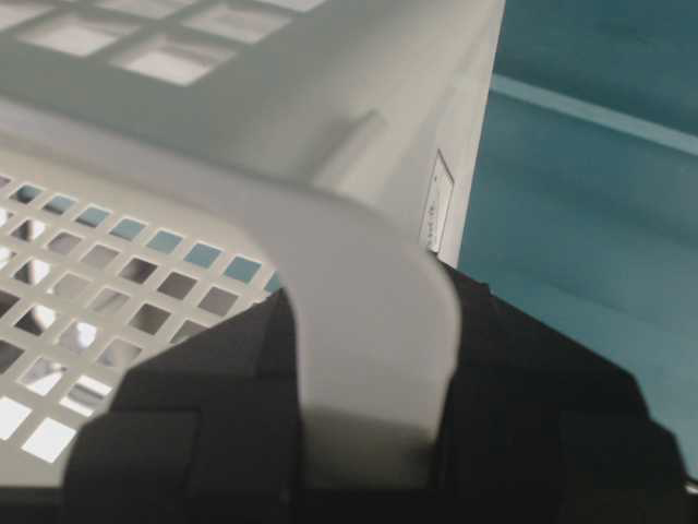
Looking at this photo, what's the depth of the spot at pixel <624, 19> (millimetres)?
484 mm.
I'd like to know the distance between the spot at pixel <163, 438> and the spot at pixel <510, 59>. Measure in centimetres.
50.0 cm.
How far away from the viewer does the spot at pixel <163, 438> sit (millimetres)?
86 mm.
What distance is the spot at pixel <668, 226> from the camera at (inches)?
21.0 in.
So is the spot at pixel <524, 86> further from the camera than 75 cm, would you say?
No.
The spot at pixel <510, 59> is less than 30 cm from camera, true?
No.
